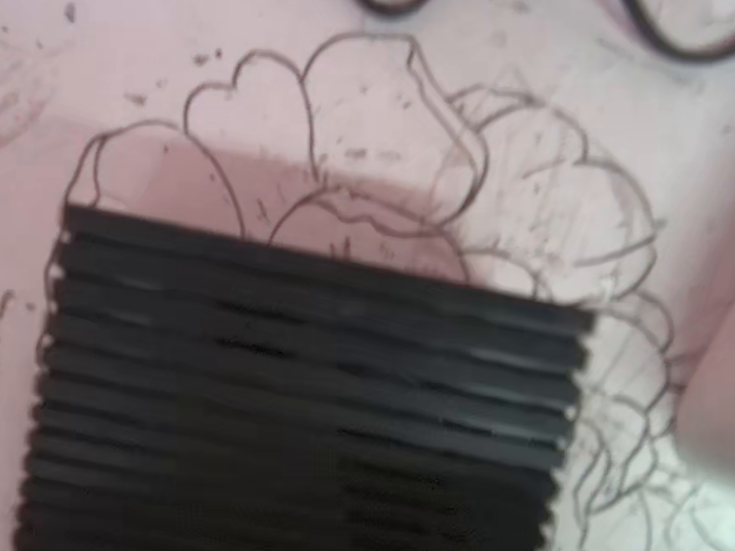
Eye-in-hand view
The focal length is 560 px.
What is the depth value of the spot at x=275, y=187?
Approx. 9.5 centimetres
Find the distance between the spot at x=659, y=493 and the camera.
Approx. 10.3 centimetres
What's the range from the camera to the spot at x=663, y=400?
Approx. 10.5 centimetres
